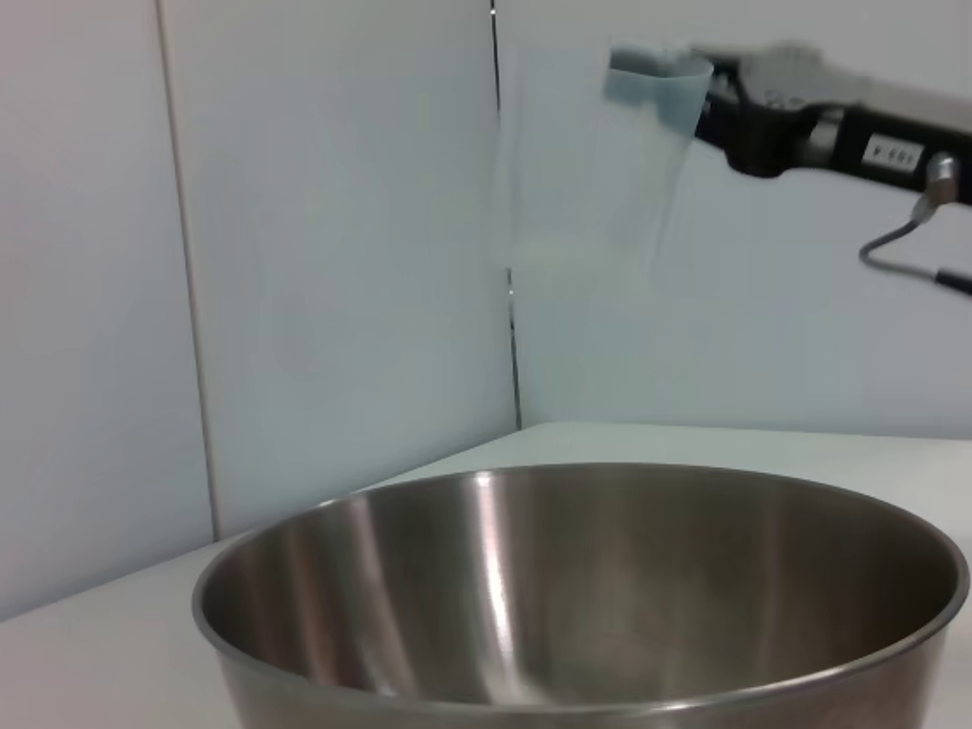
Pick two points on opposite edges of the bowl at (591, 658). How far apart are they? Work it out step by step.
True span ≈ 17.8 cm
Opposite edges: (200, 630), (945, 630)
Apparent span = 945 - 200 = 745 px
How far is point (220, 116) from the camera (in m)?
0.684
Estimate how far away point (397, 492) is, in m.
0.392
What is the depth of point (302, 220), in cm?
75.1
